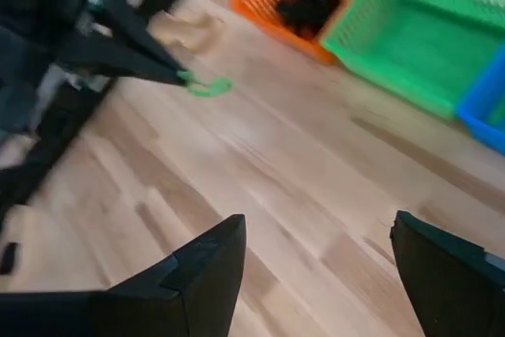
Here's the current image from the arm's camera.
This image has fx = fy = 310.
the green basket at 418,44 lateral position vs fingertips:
12.0 cm to the right
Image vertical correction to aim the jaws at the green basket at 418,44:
up
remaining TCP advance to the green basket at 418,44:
25.9 cm
